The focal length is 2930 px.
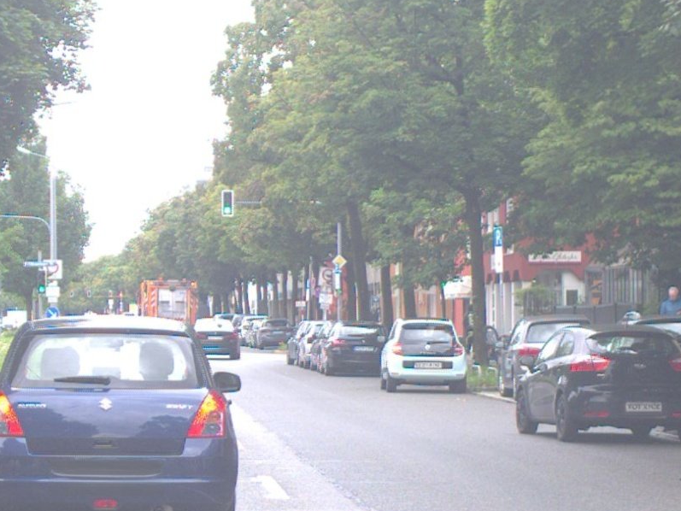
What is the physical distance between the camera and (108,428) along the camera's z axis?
57.6 feet

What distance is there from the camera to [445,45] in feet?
221

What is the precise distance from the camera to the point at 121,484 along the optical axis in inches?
689

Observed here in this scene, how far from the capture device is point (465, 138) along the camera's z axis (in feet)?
222

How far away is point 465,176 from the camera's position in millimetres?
67707

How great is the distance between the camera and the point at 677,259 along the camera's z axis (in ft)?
253

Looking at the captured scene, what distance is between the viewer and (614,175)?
6860 centimetres

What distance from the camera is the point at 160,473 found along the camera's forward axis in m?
17.5

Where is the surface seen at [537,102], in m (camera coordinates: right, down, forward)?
(4.90, -3.78, 73.44)

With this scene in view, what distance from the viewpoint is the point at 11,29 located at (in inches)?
1087

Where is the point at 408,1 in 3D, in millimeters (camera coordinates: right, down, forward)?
(1531, -5804, 67660)

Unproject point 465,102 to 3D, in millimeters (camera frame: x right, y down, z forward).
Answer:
(2775, -3393, 65604)
